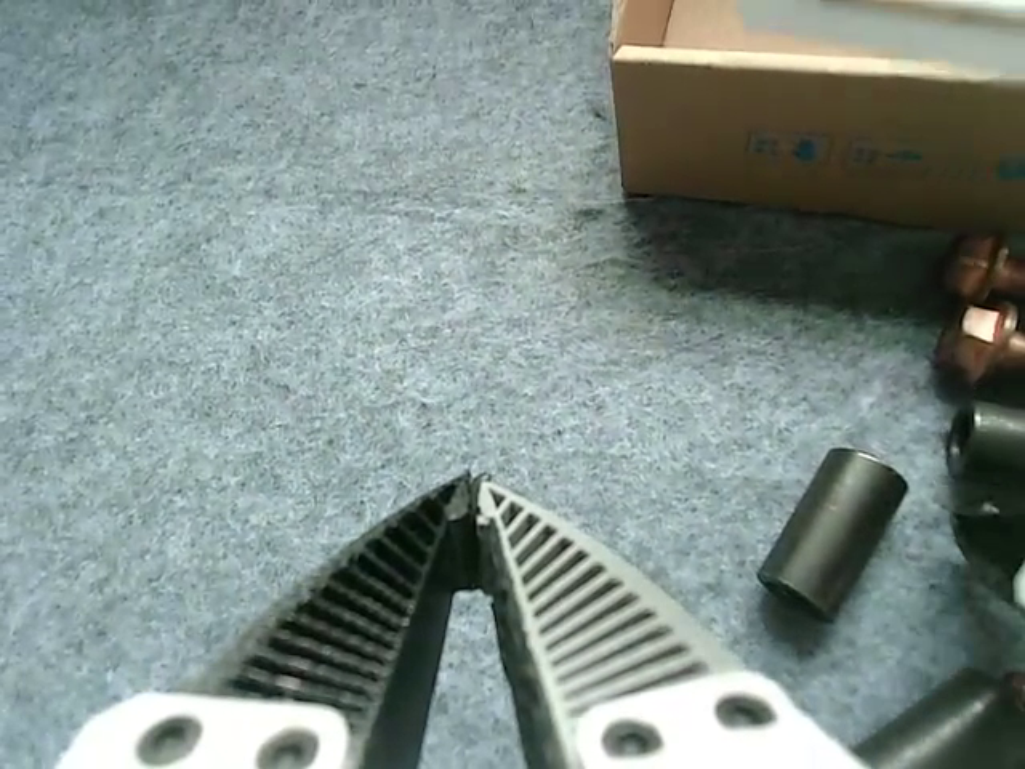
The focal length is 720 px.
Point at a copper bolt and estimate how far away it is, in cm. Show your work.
Pixel: (980, 271)
Endpoints: (984, 236), (984, 300)
Span in the image = 300 - 236 = 64 px
Actual span ≈ 1.5 cm
Distance from the camera = focal length * actual span / span in the image = 720 * 1.5 / 64 = 16.9 cm
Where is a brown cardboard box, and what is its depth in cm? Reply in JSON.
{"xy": [731, 112], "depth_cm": 16.7}
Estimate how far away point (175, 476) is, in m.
0.205
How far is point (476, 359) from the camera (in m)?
0.199
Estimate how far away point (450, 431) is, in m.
0.193
